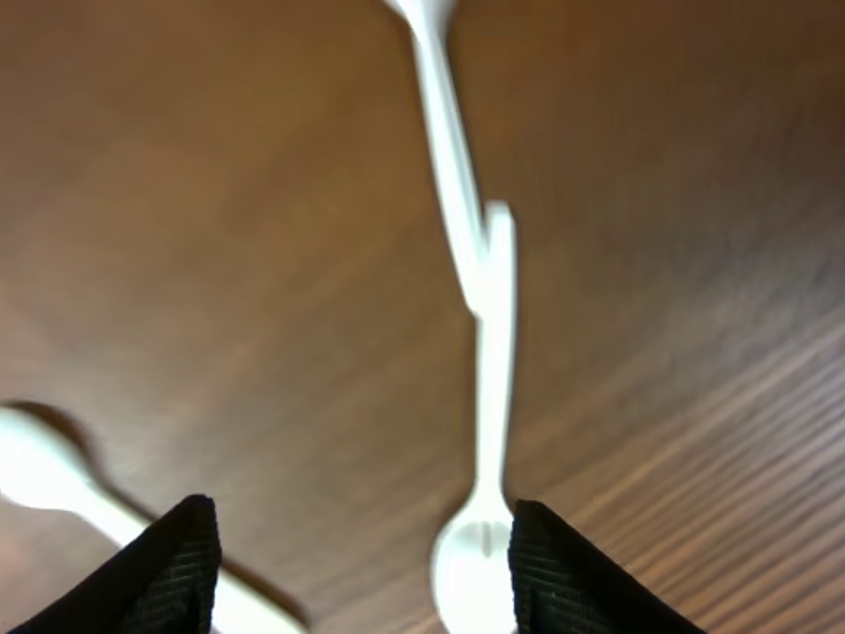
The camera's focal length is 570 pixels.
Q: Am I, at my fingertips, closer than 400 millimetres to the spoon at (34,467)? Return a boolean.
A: True
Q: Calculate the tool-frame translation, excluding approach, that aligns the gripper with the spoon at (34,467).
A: Left: 129 millimetres, down: 75 millimetres
